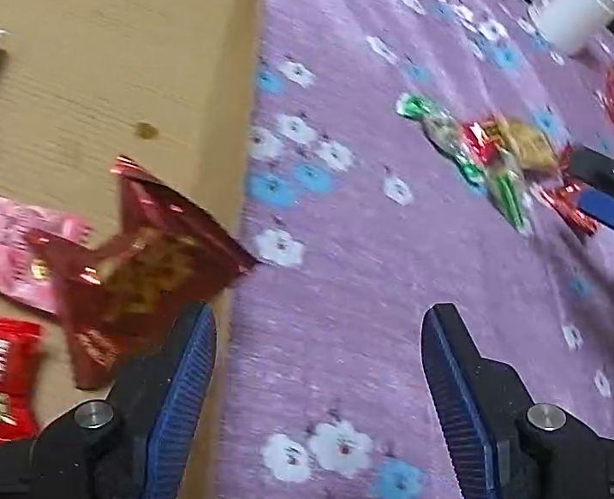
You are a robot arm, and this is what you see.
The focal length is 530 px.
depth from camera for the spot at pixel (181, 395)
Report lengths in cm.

About 9.2 centimeters.

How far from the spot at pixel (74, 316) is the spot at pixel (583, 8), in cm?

Best guess: 61.4 centimeters.

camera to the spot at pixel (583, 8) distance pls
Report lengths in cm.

Its depth is about 51.1 centimeters.

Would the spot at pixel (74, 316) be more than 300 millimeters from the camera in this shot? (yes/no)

no

